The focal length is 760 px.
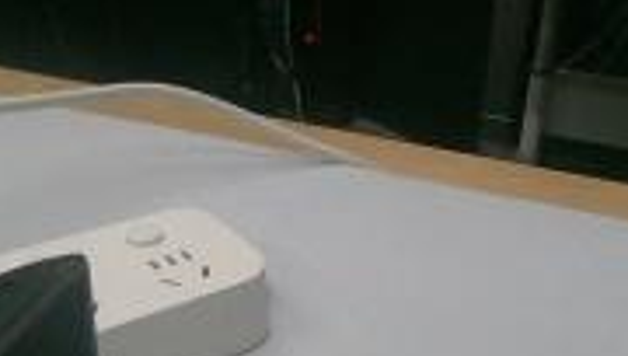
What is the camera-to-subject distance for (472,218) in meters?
0.396

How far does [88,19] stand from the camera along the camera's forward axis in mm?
1689

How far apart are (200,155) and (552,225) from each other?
20.7 cm

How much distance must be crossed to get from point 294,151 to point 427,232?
0.142 metres

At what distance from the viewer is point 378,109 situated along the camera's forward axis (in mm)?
2259

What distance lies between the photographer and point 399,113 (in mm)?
2193

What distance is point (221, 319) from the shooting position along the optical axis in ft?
0.888

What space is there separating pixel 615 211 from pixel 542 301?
0.503ft

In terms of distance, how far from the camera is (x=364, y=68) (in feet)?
7.410

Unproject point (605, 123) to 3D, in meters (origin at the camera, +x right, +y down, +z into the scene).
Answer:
(0.697, -0.128, 1.807)

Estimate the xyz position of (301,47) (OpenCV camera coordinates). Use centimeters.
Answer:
(-3.4, -38.6, 230.6)

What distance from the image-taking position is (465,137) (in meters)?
2.039

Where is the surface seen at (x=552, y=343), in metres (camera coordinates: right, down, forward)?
(0.095, 0.066, 0.293)

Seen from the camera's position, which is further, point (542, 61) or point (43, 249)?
point (542, 61)

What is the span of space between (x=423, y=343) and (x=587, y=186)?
0.796ft

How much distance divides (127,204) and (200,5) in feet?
4.542

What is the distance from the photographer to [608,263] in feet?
1.169

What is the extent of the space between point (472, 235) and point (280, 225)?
0.315ft

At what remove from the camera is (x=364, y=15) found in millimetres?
2205
